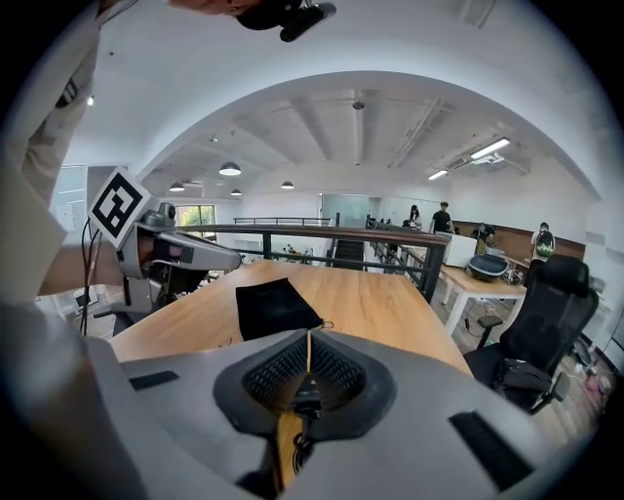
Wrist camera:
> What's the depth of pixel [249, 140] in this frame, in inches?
137.7
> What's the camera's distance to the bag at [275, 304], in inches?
19.9
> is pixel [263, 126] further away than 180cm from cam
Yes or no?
yes
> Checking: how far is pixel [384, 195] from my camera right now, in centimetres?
544.8
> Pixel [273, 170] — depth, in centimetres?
602.4
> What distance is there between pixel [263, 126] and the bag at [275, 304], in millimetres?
4522
